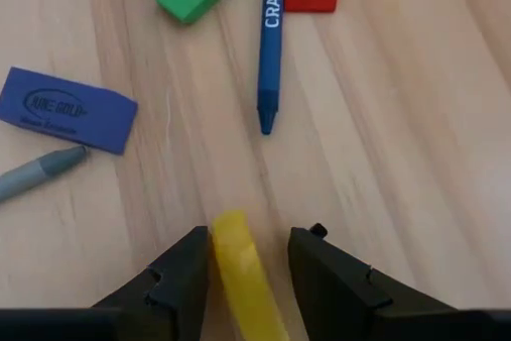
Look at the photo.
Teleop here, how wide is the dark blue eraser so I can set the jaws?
2 centimeters
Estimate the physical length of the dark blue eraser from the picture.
5 centimeters
